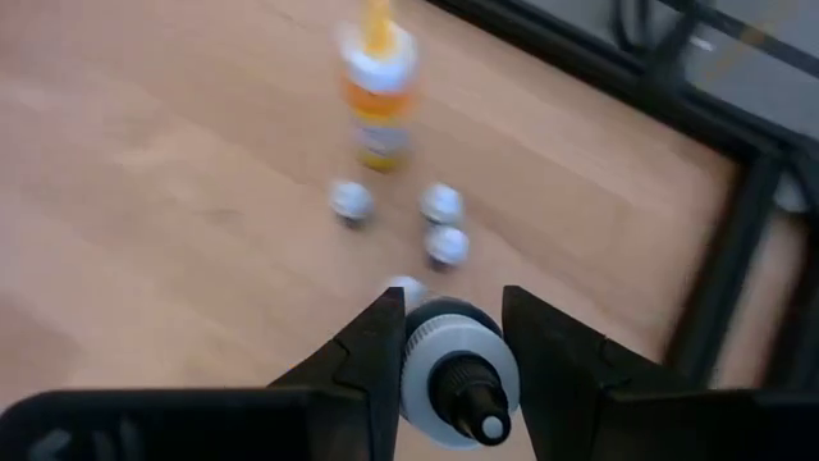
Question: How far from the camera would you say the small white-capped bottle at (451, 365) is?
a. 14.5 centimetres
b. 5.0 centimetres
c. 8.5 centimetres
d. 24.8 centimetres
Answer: c

